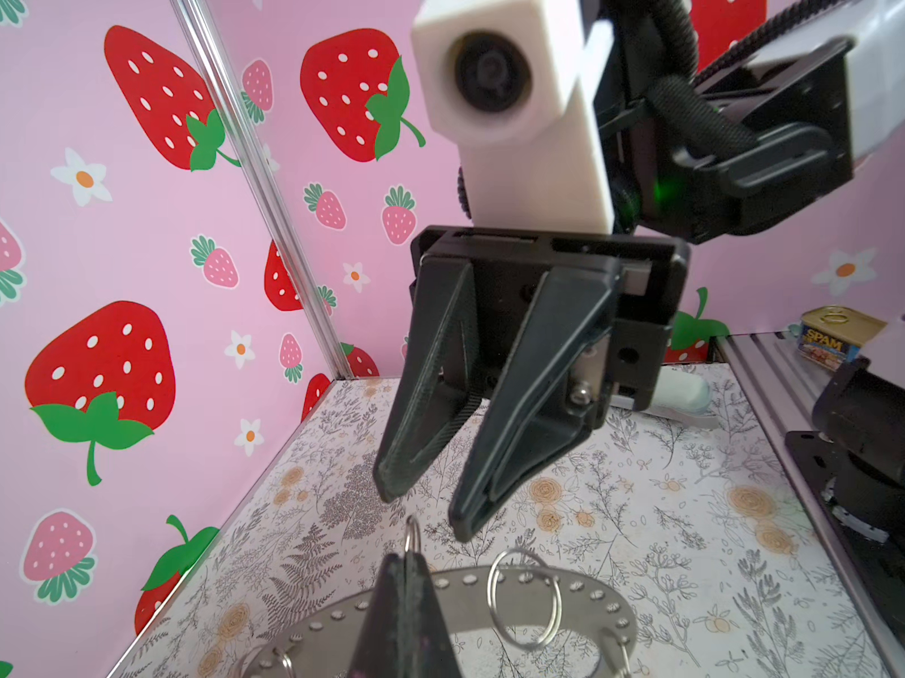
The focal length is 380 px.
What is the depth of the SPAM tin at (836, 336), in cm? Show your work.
Real size ≈ 8.6 cm
Edges: (824, 368), (848, 308)
Size in pixels = √((848 − 824)² + (368 − 308)²) = 65 px
Depth = focal length × real size / size in pixels = 380 × 8.6 / 65 = 50.3 cm
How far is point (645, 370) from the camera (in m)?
0.14
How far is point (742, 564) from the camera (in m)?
0.35
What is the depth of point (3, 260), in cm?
41.8
